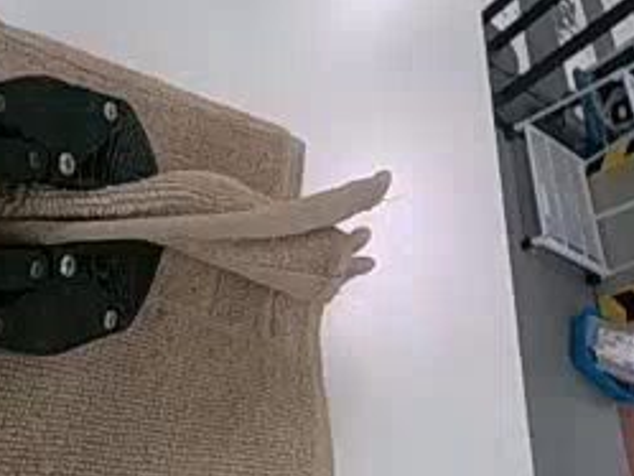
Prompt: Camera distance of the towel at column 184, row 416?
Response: I'd estimate 22.9 cm.

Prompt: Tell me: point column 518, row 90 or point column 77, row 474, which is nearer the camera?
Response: Point column 77, row 474, by the look of it.

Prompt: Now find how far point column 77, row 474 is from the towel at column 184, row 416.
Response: roughly 4.2 cm

